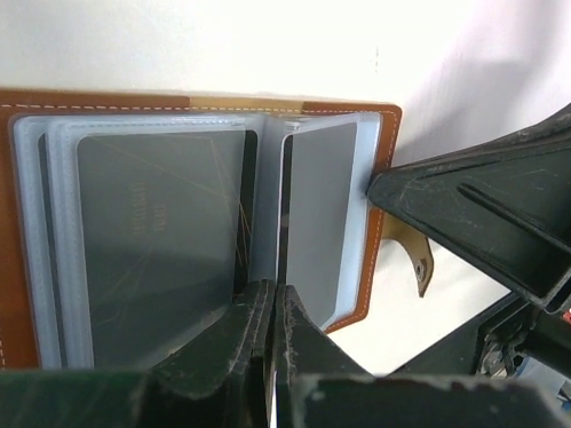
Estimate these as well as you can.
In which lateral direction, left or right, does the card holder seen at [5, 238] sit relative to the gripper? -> left
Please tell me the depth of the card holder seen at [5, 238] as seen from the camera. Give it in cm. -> 11.2 centimeters
